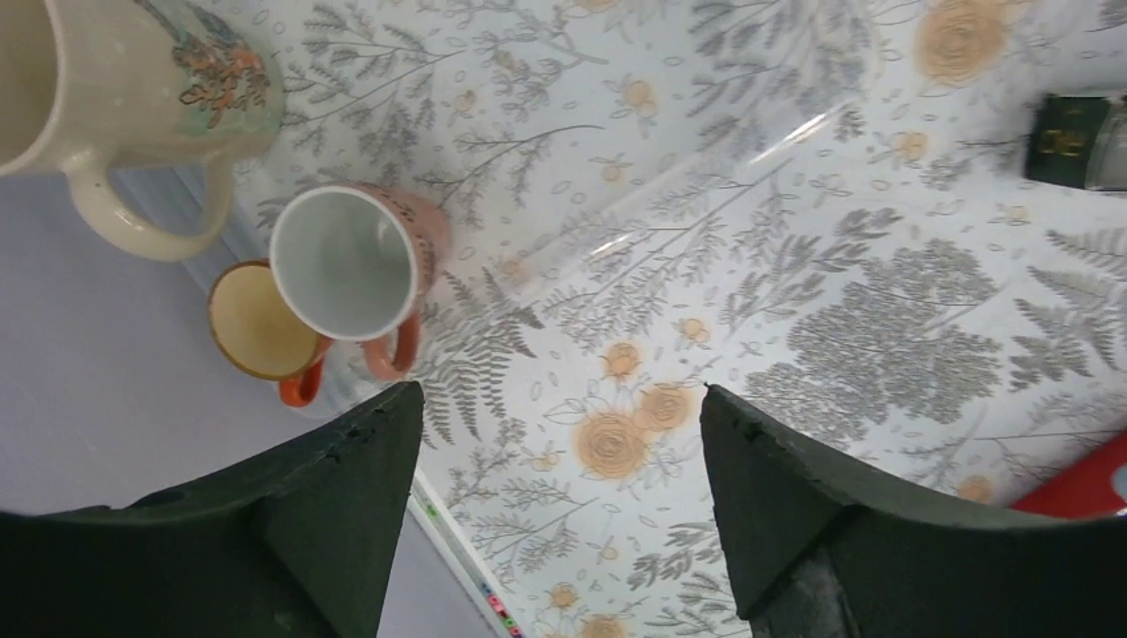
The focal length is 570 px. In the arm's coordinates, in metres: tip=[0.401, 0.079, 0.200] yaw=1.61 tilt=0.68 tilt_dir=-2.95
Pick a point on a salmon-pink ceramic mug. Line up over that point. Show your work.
Salmon-pink ceramic mug: pixel (362, 235)
Spot straight below the gripper: (601, 293)
Offset right in the picture ≈ -0.114 m
Offset up in the picture ≈ 0.034 m
Picture right, in the arm's axes = (cos(yaw), sin(yaw)) = (cos(1.61), sin(1.61)) = (-0.039, 0.999)
Picture up, in the arm's axes = (-sin(yaw), cos(yaw)) = (-0.999, -0.039)
Move = offset right · picture right + offset up · picture up = -0.114 · (-0.039, 0.999) + 0.034 · (-0.999, -0.039) = (-0.030, -0.115) m
New position = tip + move = (0.401, 0.079) + (-0.030, -0.115) = (0.371, -0.036) m
Length of the move = √((-0.030)² + (-0.115)²) = 0.119 m
Lined up before moving (within 0.02 m)? 0.119 ≥ 0.02, so no
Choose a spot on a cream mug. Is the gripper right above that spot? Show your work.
Cream mug: pixel (138, 87)
Spot straight below the gripper: (601, 293)
Offset right in the picture ≈ -0.176 m
Offset up in the picture ≈ 0.094 m
Picture right, in the arm's axes = (cos(yaw), sin(yaw)) = (cos(1.61), sin(1.61)) = (-0.039, 0.999)
Picture up, in the arm's axes = (-sin(yaw), cos(yaw)) = (-0.999, -0.039)
Move = offset right · picture right + offset up · picture up = -0.176 · (-0.039, 0.999) + 0.094 · (-0.999, -0.039) = (-0.087, -0.179) m
New position = tip + move = (0.401, 0.079) + (-0.087, -0.179) = (0.314, -0.100) m
Length of the move = √((-0.087)² + (-0.179)²) = 0.199 m
Lined up (within 0.02 m)? 0.199 ≥ 0.02, so no
